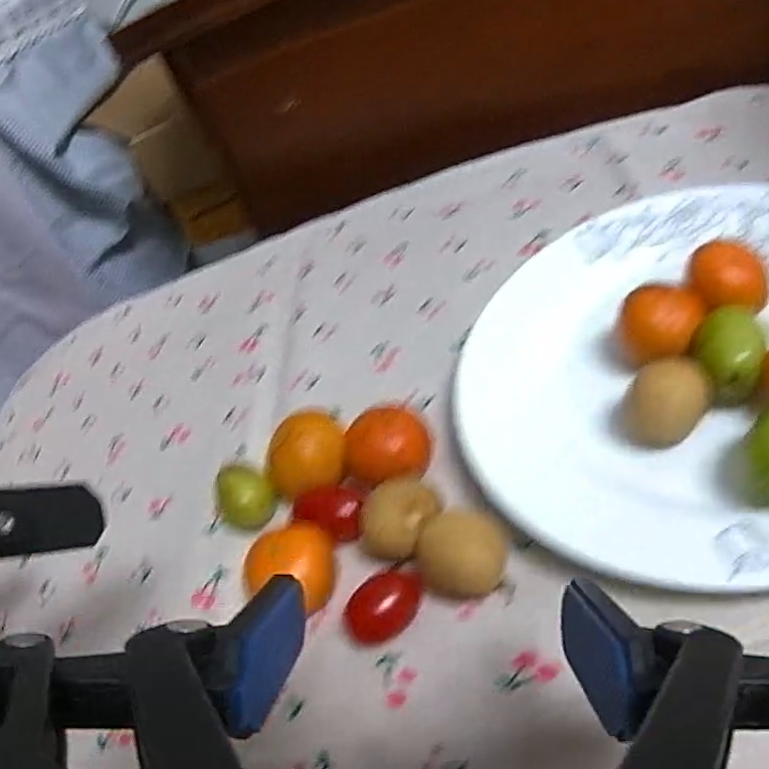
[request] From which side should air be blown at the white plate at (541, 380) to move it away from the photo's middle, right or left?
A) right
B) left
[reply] B
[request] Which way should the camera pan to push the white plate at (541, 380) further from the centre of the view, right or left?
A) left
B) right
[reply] A
